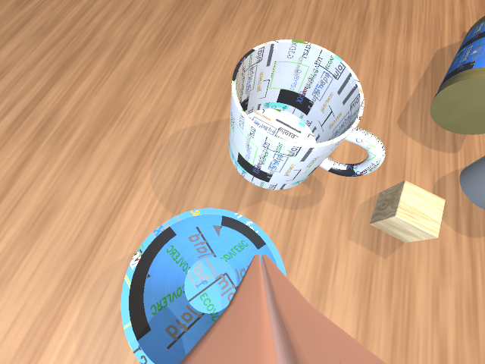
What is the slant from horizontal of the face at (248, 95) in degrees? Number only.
90
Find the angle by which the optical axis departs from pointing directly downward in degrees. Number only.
21
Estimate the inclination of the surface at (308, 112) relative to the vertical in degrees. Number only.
0
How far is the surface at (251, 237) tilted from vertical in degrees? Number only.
24
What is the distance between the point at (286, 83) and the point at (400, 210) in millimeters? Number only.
127
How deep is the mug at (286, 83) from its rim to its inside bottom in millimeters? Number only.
67
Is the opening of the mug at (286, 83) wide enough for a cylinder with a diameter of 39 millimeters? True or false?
true
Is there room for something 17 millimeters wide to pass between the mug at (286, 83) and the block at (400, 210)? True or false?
true
